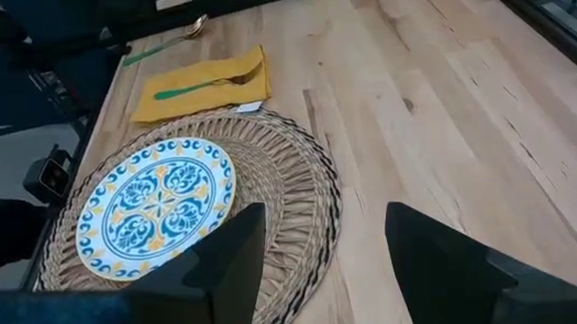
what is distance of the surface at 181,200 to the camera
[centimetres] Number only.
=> 44.5
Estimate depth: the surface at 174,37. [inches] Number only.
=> 29.9
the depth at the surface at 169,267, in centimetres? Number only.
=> 6.5
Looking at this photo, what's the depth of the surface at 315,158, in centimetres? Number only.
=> 45.2
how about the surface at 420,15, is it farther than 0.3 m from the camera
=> Yes.
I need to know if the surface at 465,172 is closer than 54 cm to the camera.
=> Yes.
